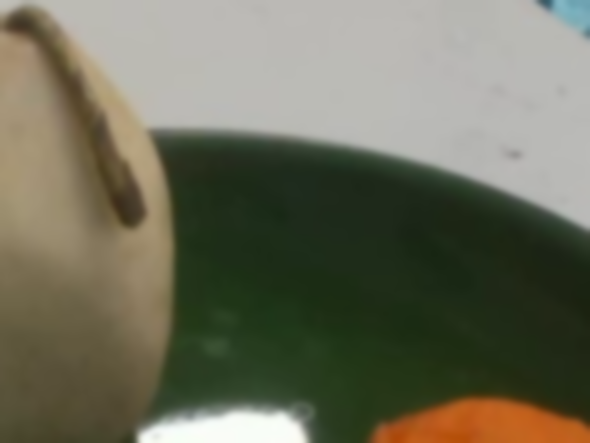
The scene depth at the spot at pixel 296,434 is 26.0 cm.
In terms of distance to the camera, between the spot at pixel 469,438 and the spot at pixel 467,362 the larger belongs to the spot at pixel 467,362.
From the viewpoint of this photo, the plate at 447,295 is 29.3 cm away.
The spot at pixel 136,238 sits 20.6 cm from the camera.
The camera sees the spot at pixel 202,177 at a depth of 30.3 cm.
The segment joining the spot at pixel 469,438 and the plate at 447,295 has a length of 10.4 cm.
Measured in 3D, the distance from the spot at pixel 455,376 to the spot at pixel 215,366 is 5.8 cm.
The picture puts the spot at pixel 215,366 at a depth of 27.6 cm.
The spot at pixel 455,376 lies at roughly 28.2 cm from the camera.
